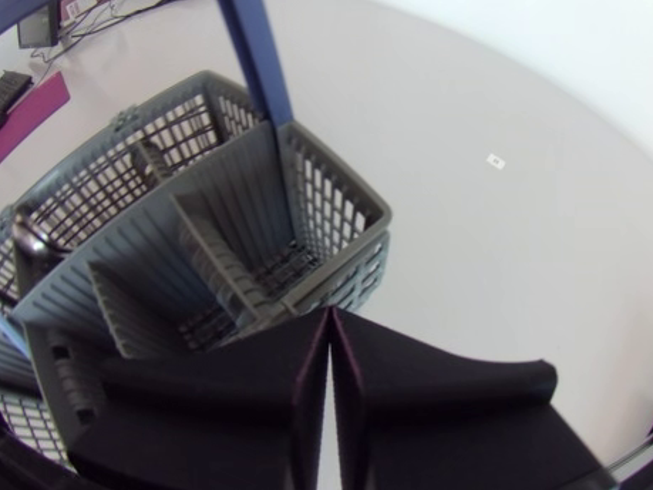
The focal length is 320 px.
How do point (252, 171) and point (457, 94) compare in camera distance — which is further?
point (457, 94)

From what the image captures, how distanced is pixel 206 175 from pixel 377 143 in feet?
0.650

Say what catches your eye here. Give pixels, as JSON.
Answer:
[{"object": "basket", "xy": [189, 245]}]

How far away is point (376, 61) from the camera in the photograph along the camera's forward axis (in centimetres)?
37.3

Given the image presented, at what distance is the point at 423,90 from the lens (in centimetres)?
34.0

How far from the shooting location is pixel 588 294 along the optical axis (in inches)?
8.30

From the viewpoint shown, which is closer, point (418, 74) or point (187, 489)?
point (187, 489)

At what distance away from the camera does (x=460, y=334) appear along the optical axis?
0.670 feet

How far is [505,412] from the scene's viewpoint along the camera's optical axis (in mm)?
38

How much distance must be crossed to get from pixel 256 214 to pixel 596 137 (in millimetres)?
454

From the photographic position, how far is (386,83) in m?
0.347

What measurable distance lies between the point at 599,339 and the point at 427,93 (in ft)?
1.046

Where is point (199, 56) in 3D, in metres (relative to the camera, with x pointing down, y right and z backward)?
(-0.284, -0.196, -0.405)

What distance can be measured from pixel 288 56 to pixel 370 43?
0.124m

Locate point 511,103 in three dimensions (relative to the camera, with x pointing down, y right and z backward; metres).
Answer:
(-0.179, 0.237, -0.336)

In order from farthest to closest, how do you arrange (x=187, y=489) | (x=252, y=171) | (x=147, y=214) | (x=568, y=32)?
(x=568, y=32) > (x=252, y=171) > (x=147, y=214) > (x=187, y=489)

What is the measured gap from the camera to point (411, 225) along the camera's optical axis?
0.248m

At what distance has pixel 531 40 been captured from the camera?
14.09 inches
